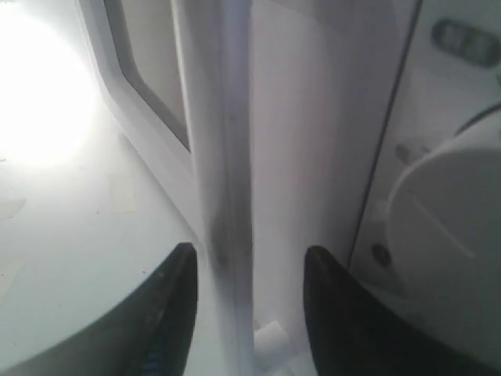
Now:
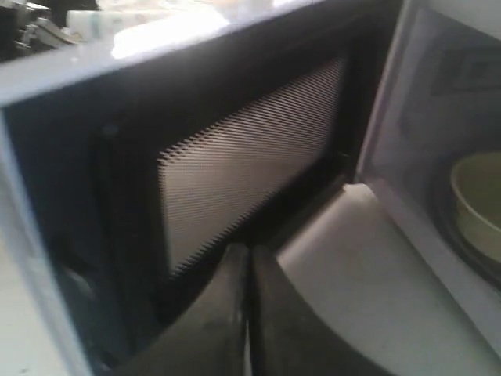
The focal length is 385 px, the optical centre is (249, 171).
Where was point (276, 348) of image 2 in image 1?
on the gripper
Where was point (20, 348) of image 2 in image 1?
out of view
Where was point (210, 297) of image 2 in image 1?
on the gripper
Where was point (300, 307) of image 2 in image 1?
on the gripper
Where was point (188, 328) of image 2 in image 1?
on the gripper
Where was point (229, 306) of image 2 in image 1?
on the gripper
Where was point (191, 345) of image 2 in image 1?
on the gripper
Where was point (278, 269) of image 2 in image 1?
on the gripper
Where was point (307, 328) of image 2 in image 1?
on the gripper
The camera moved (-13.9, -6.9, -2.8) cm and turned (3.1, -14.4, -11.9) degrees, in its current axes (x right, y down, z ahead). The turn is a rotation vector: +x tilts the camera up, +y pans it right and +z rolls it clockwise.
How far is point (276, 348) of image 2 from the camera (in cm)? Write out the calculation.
Match in image 1: it moves with the camera, so can't triangulate
Depth by eye ≈ 6.7 cm
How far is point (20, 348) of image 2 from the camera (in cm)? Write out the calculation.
Match in image 1: out of view, so can't triangulate
Depth by eye ≈ 31.5 cm
